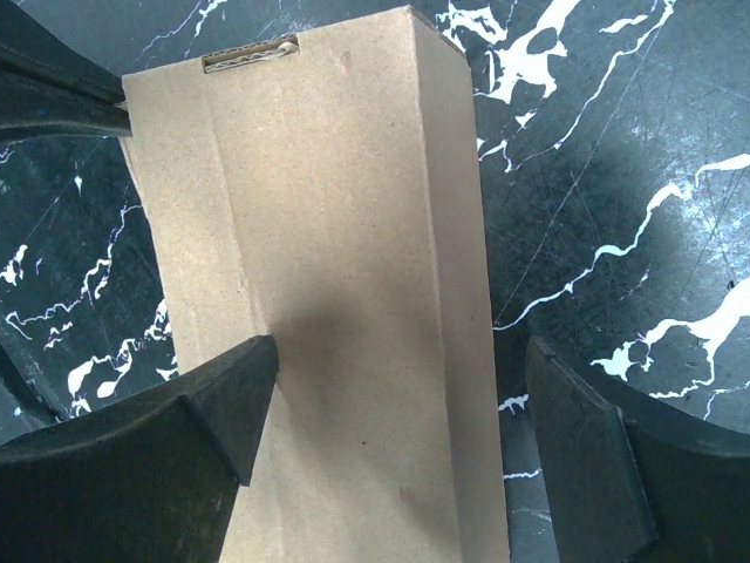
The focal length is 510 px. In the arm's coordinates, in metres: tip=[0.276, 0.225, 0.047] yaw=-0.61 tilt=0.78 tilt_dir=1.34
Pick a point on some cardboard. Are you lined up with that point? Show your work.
Cardboard: pixel (301, 147)
Spot straight below the gripper: (398, 346)
Error right in the image ≈ -0.019 m
Error up in the image ≈ 0.056 m
Image right, in the arm's axes = (cos(yaw), sin(yaw)) = (cos(-0.61), sin(-0.61)) = (0.820, -0.573)
Image up, in the arm's axes = (-sin(yaw), cos(yaw)) = (0.573, 0.820)
Move = error right · image right + error up · image up = -0.019 · (0.820, -0.573) + 0.056 · (0.573, 0.820) = (0.017, 0.057) m
New position = tip + move = (0.276, 0.225) + (0.017, 0.057) = (0.293, 0.282) m
Length of the move = √(0.017² + 0.057²) = 0.059 m
Lined up (within 0.02 m)? 0.059 ≥ 0.02, so no
